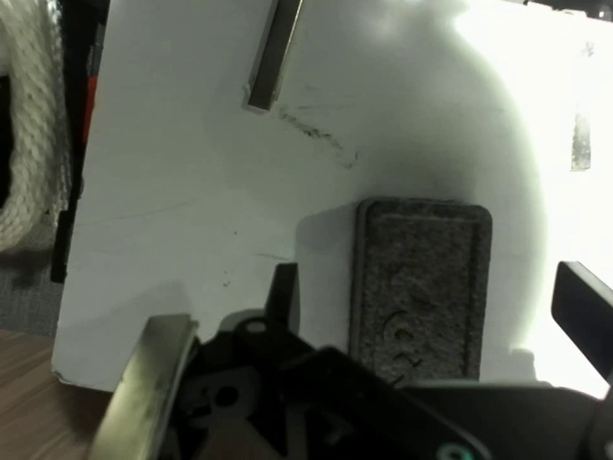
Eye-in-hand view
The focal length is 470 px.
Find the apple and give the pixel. I can't answer that: there isn't an apple in the photo.
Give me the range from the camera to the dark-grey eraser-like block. 18.1 cm
